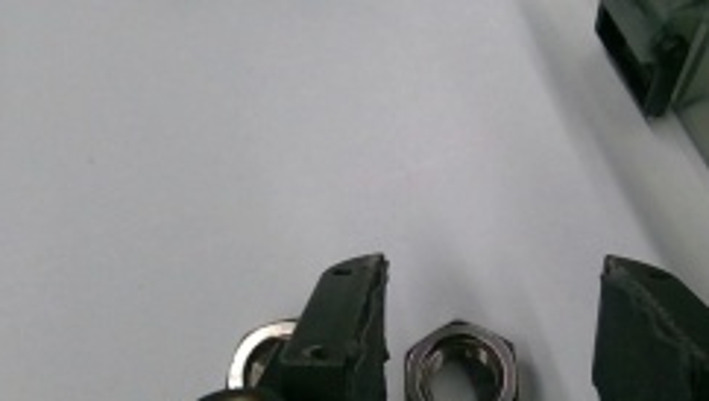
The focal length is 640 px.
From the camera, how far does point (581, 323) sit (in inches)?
4.75

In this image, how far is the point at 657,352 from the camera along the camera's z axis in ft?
0.227

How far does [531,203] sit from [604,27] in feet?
0.147

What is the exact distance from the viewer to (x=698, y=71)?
0.118 m

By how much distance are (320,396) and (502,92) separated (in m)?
0.103

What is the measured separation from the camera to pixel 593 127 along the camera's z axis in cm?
14.1

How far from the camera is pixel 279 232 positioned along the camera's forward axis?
14.3 cm

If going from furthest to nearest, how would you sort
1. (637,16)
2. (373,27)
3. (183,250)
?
(373,27) > (183,250) > (637,16)

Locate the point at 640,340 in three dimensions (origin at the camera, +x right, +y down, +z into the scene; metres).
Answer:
(0.035, 0.017, 0.074)

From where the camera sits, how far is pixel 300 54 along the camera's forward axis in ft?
0.545

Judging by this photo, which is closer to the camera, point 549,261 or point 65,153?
point 549,261

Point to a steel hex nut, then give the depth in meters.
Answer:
(464,381), 0.119 meters

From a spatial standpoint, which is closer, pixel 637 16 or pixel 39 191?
pixel 637 16

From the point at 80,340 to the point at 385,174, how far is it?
7.4 cm

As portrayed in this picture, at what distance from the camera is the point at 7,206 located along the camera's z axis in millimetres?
160

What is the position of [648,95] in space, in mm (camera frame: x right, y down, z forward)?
(62, -22, 130)

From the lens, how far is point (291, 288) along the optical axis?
13.6 centimetres

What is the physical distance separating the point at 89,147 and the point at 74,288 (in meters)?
0.037
